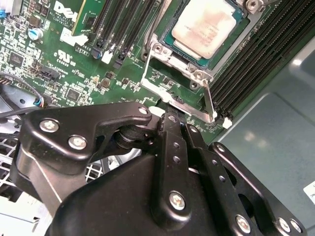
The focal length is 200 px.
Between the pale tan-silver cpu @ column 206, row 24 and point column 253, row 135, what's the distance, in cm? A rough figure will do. 11
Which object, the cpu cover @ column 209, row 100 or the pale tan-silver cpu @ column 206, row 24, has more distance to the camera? cpu cover
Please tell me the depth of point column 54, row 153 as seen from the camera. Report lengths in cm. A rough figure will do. 6
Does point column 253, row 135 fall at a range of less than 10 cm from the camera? no
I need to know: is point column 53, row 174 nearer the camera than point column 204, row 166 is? yes
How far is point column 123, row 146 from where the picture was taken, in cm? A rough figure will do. 11
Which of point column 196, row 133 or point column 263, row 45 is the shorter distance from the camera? point column 196, row 133
